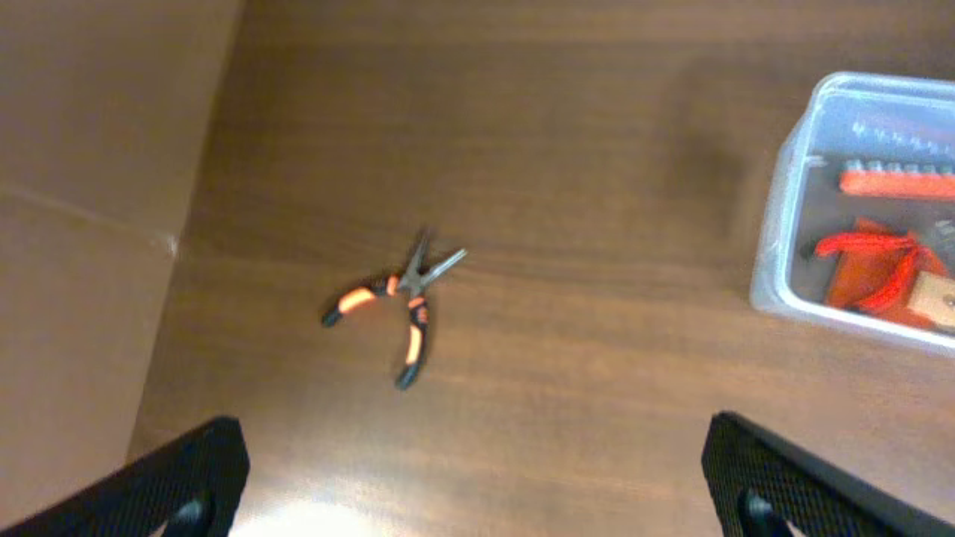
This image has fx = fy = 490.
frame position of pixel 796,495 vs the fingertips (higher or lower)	Lower.
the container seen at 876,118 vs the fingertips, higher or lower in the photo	Higher.
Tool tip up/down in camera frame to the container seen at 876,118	Up.
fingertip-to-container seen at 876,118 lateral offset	0.293m right.
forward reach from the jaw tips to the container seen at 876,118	0.297m.
